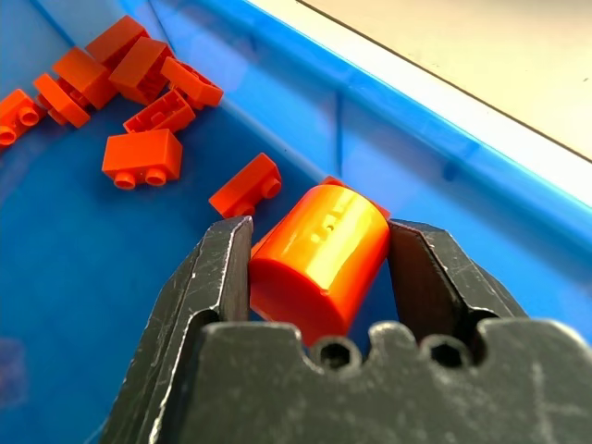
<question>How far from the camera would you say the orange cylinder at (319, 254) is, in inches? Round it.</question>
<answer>3 inches</answer>
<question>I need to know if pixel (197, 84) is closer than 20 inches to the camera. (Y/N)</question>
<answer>Y</answer>
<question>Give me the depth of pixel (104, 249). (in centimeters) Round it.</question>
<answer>17 centimeters</answer>
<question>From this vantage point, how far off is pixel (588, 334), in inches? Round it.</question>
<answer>4 inches</answer>
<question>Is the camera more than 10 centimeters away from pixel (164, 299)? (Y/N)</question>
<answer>N</answer>
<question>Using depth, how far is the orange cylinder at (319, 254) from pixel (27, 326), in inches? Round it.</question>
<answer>6 inches</answer>
